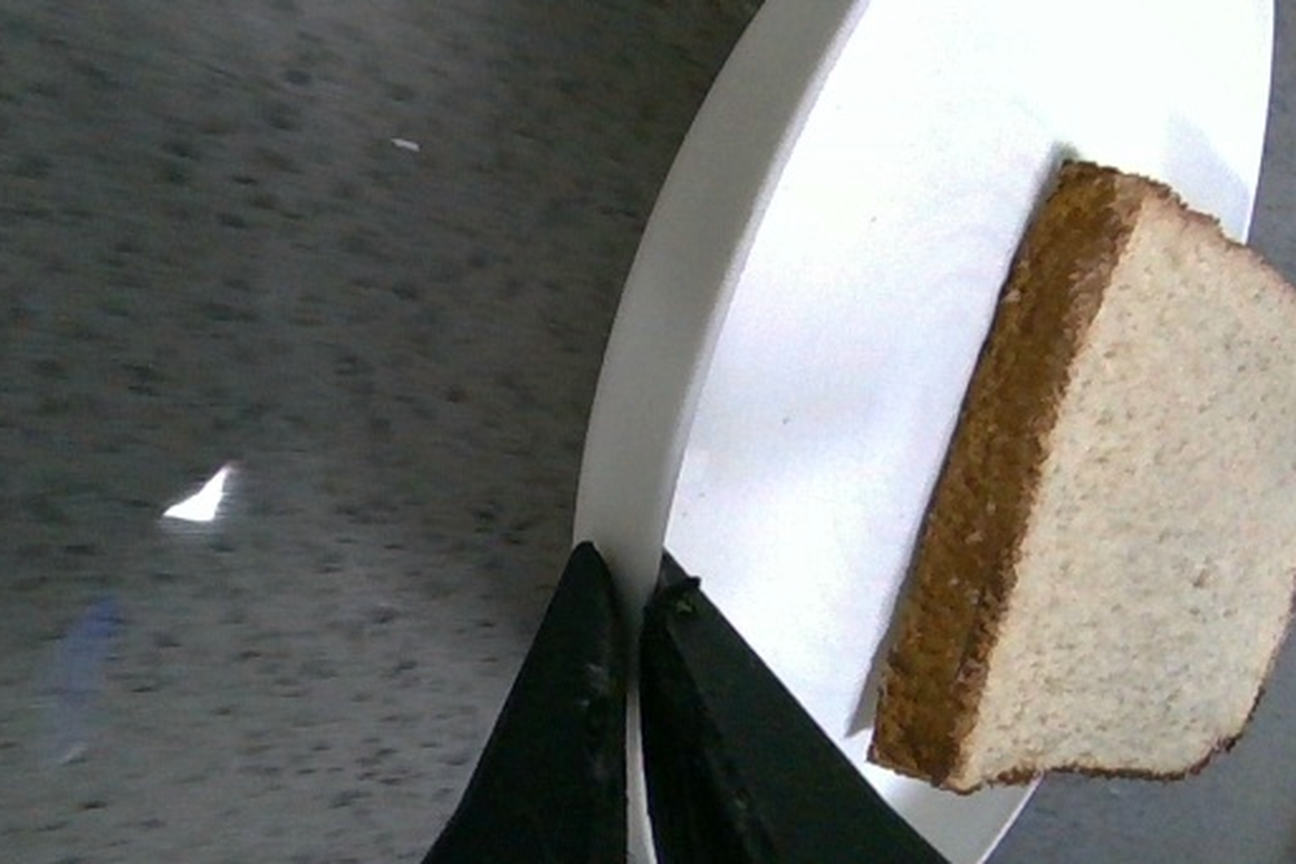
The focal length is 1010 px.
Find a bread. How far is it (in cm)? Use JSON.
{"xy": [1122, 509], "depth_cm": 16.8}
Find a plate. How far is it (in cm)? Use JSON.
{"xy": [840, 286], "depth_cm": 14.5}
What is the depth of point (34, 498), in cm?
11.5
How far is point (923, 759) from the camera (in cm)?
16.7
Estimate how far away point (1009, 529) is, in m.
0.158
